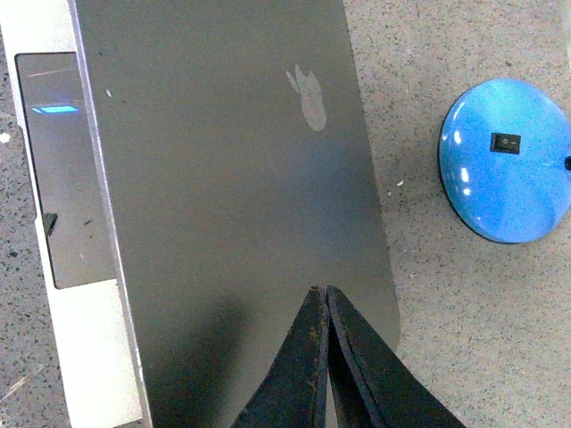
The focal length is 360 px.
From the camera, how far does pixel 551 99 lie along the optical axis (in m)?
0.31

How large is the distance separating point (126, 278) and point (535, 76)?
387 mm

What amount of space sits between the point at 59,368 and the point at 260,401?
0.20 meters

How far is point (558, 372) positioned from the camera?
1.010 feet

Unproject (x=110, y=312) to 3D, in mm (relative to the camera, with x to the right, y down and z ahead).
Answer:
(-103, 55, 207)

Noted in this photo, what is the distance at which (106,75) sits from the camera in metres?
0.09

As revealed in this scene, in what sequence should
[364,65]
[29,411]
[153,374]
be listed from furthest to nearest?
[364,65]
[29,411]
[153,374]

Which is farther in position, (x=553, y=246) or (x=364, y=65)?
(x=553, y=246)

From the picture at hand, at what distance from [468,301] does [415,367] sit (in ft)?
0.23

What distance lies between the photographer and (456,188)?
27.6 centimetres

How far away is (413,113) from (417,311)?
155 millimetres

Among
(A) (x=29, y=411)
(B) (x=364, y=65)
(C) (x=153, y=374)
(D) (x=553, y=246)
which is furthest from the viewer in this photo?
(D) (x=553, y=246)

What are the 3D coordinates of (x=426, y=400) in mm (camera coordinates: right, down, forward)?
(24, 32, 61)

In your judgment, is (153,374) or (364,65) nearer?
(153,374)

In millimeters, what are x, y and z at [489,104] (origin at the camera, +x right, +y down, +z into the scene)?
(164, -92, 284)

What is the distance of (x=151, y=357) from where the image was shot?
0.279ft

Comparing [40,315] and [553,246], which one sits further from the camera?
[553,246]

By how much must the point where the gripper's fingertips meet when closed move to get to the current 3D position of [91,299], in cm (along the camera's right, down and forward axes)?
(-12.1, 2.5, 10.4)

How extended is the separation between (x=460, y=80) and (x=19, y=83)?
0.32m

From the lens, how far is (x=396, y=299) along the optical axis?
0.848ft

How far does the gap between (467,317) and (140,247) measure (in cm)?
27.8

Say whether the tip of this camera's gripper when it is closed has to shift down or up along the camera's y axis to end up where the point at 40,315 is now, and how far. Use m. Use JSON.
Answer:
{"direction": "down", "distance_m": 0.033}

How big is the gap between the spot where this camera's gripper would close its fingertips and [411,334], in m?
0.20

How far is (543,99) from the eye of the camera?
300 millimetres

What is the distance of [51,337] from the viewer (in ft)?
0.66

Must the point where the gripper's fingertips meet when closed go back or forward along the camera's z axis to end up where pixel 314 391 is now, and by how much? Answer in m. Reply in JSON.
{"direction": "back", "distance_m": 0.038}

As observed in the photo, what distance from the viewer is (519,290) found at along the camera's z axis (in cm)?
30.2
